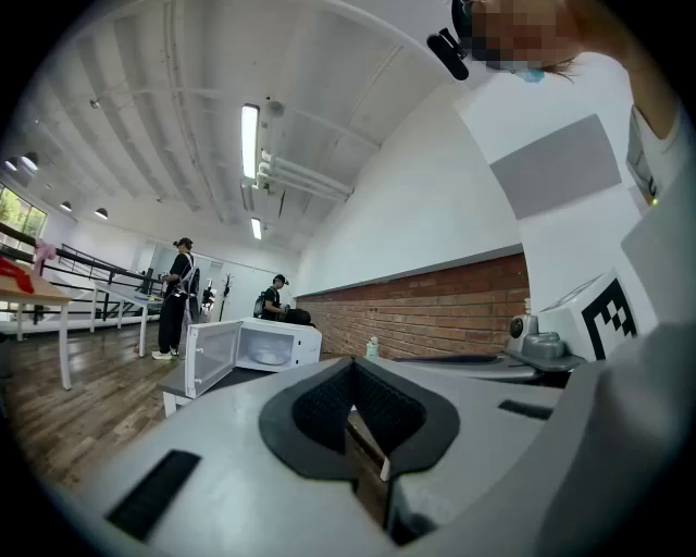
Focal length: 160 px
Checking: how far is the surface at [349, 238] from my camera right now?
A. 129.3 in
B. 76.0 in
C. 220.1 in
B.
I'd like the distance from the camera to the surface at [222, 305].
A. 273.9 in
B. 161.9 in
B.
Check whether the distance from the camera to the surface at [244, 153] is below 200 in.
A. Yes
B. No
A.
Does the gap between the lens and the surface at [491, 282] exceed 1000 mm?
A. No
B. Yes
A.
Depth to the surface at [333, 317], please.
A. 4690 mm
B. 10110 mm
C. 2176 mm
C.
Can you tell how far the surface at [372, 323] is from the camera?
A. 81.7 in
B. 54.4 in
B.
